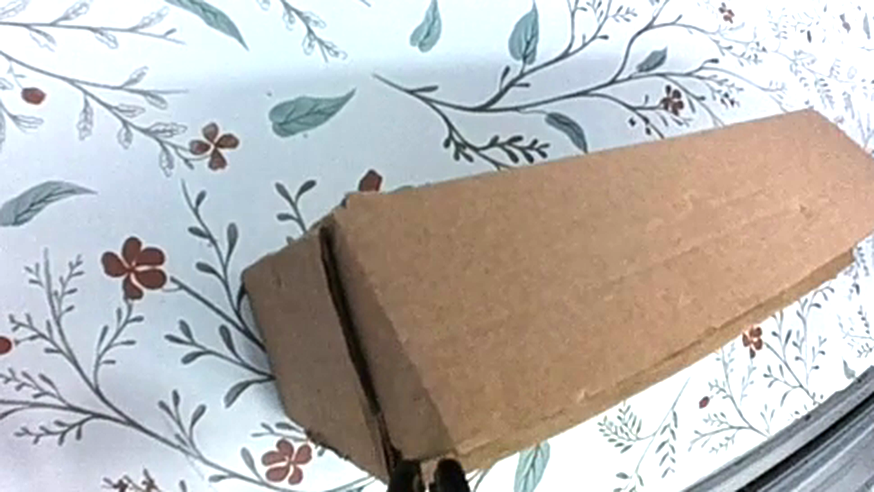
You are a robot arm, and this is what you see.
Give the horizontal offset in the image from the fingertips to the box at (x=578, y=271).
2.7 cm right

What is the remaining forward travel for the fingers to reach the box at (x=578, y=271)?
2.7 cm

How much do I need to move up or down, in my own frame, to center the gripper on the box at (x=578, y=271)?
2.6 cm up

